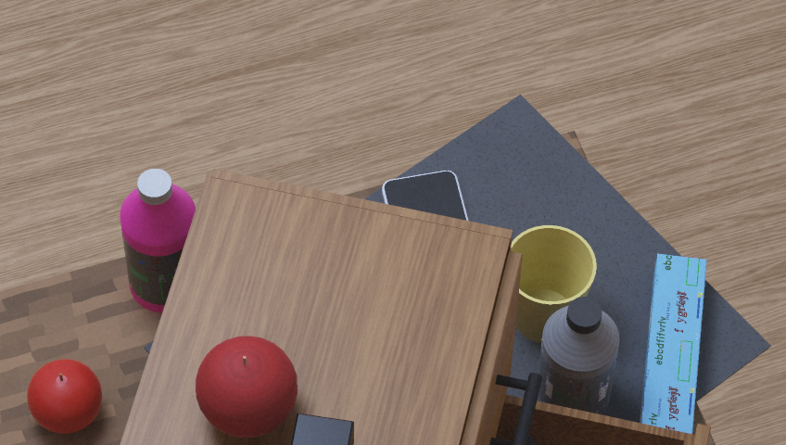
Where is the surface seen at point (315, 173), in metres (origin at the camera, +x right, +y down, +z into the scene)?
(-0.100, -0.063, 3.535)

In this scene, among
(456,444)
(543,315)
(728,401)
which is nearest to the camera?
(456,444)

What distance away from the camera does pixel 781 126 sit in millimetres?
3583

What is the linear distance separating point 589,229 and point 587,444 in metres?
0.26

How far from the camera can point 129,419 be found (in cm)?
210.0

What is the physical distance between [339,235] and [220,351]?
0.18m

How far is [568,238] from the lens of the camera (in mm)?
2486

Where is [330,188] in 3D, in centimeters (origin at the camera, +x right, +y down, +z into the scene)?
(-8.0, -4.4, 352.3)

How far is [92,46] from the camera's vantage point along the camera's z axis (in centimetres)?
363.6

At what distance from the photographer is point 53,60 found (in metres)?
3.62

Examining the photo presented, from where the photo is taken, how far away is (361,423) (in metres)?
2.10

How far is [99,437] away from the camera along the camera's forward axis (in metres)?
2.47

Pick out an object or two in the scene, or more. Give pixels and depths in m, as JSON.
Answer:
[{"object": "bottle", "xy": [578, 357], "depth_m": 2.386}, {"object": "cup", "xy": [551, 274], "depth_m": 2.533}]

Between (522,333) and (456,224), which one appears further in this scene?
(522,333)

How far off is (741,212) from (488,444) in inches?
51.64

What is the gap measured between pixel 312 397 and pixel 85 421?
0.39m

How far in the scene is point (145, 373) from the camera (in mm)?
2121

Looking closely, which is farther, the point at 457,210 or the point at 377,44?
the point at 377,44
